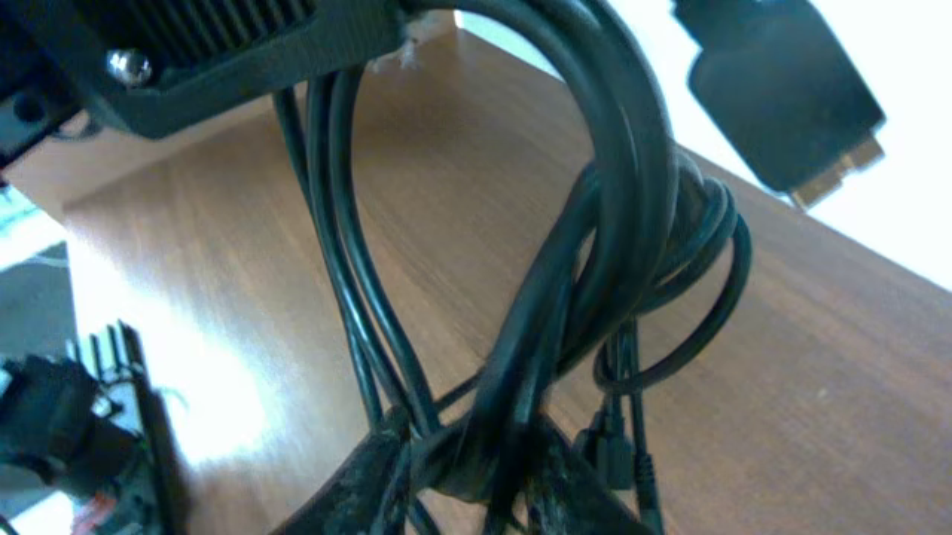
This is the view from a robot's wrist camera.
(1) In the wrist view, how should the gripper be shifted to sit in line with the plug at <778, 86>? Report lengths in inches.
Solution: Needs 1.6 in right and 2.6 in up to point at the plug at <778, 86>.
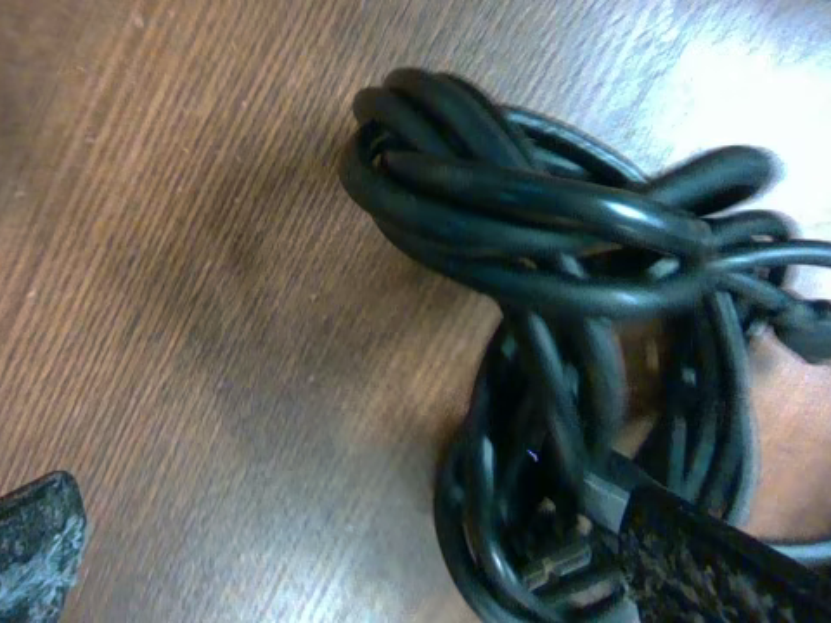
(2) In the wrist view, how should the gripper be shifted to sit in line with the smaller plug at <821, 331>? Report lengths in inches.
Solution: Needs 4.5 in right and 0.3 in up to point at the smaller plug at <821, 331>.
